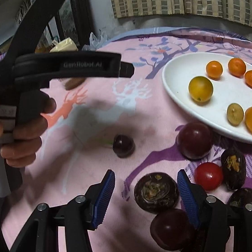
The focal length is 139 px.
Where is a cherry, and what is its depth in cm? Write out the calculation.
Pixel: (123, 145)
Endpoints: (112, 146), (135, 146)
Apparent size = 135 - 112 = 23 px
True size ~ 2.6 cm
Distance = focal length * true size / apparent size = 139 * 2.6 / 23 = 15.7 cm
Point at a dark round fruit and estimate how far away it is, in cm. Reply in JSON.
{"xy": [156, 192], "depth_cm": 11.6}
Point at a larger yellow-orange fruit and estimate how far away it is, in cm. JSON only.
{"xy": [200, 89], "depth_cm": 17.5}
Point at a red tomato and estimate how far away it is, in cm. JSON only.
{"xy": [208, 175], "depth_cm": 11.7}
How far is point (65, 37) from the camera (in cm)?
119.0
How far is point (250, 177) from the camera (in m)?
0.126
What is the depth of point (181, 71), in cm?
24.7
